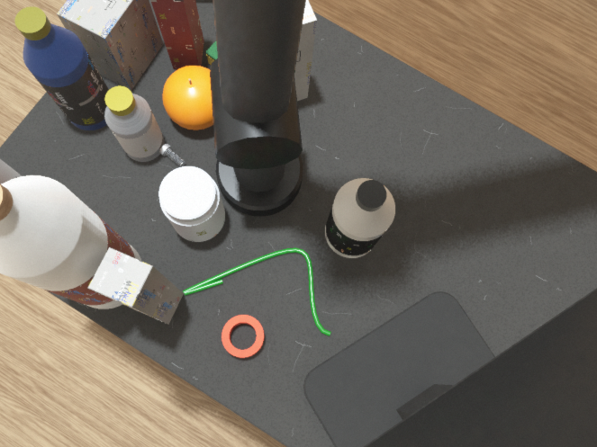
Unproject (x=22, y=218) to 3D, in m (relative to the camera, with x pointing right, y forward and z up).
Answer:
(-0.206, 0.430, 0.004)

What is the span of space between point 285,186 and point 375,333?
20.9 centimetres

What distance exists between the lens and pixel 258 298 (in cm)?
70.2

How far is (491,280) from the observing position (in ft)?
2.360

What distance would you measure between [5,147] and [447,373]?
0.623 meters

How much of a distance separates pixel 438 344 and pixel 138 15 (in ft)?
1.761

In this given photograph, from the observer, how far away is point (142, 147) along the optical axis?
2.294 ft

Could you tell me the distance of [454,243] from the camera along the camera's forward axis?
730 mm

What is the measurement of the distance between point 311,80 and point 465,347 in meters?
0.403

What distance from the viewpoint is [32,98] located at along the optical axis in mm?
1570

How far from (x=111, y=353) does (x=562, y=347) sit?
119.7cm

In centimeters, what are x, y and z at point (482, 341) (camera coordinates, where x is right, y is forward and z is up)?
(22.3, 68.9, -14.3)

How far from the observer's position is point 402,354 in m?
0.681

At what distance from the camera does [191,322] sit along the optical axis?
2.266 ft

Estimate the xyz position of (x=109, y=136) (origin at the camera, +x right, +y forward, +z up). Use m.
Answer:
(-0.247, 0.748, 0.114)

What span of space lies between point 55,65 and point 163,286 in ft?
0.858

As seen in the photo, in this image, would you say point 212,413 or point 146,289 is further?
point 212,413

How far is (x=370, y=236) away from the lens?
2.006ft

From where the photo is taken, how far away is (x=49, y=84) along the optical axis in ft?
2.075
